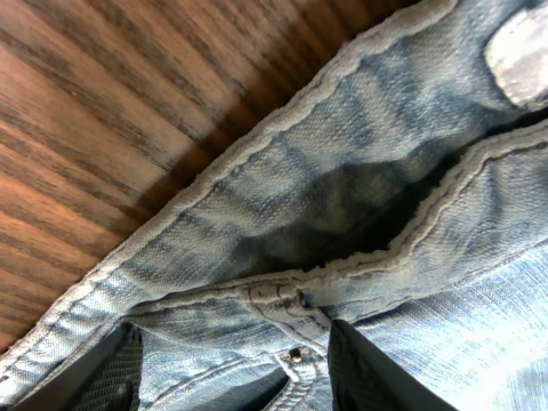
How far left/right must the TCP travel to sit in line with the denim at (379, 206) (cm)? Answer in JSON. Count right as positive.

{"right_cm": 3.2}

